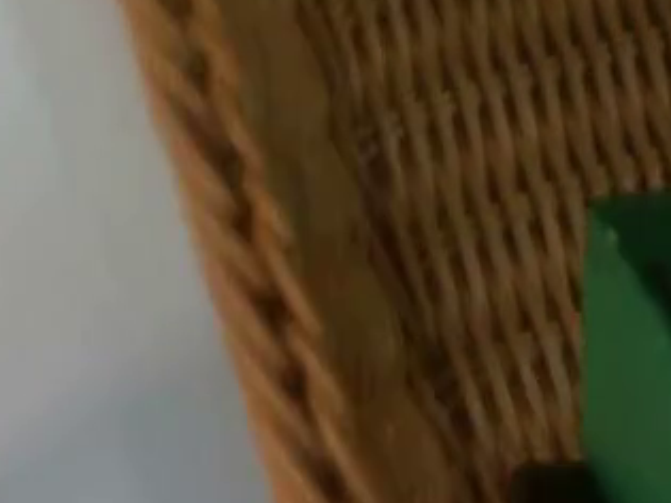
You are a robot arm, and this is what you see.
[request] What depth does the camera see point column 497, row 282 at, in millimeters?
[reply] 237
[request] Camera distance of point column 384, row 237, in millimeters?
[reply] 237
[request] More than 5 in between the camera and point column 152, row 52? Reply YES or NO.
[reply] YES
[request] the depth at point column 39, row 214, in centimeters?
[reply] 24.5
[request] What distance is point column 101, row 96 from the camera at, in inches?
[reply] 9.8
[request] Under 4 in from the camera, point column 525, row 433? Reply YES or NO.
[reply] NO
